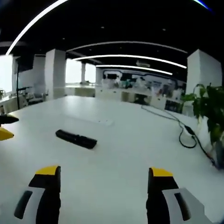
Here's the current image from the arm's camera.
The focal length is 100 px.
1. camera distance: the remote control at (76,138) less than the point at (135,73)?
Yes.
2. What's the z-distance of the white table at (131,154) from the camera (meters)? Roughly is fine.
0.26
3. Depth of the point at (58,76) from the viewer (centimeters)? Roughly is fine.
343
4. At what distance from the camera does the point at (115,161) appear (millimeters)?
231
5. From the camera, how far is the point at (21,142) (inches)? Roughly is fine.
9
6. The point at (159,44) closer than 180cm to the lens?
No.
